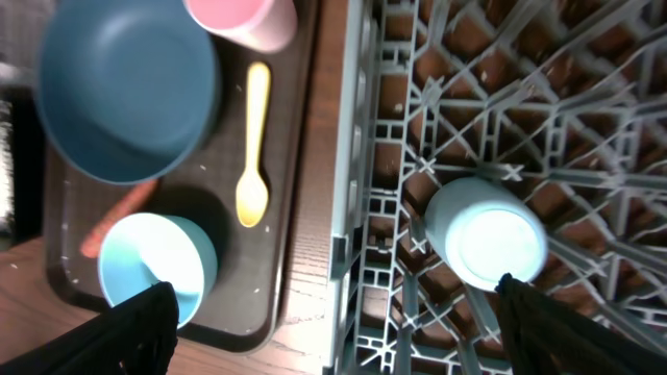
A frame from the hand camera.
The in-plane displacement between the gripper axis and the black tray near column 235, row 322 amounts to 10cm left and 21cm down.
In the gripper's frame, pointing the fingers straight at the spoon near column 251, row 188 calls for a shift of 8cm left and 7cm down.
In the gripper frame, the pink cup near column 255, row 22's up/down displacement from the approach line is 8cm up.
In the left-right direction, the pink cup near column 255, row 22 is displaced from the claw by 6cm left.
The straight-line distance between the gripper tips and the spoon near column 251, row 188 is 26cm.
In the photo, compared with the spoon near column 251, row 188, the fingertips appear lower.
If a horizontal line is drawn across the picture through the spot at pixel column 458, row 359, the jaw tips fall above it.
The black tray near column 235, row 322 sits 36cm from the camera.
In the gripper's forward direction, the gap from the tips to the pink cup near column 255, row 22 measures 20cm.
